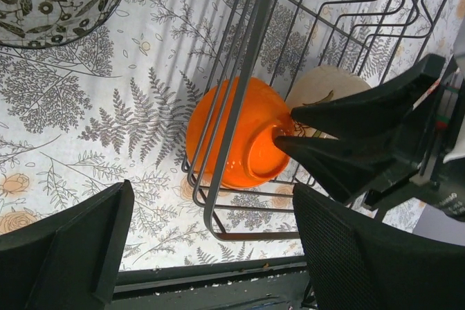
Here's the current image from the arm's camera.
Which side of centre, right or left, is the only one the part of the dark leaf-patterned bowl located at (27, 12) is present in? Answer: left
Which thirds line could the dark leaf-patterned bowl located at (27, 12) reach without crossing the centre of the frame: right or left? Answer: left
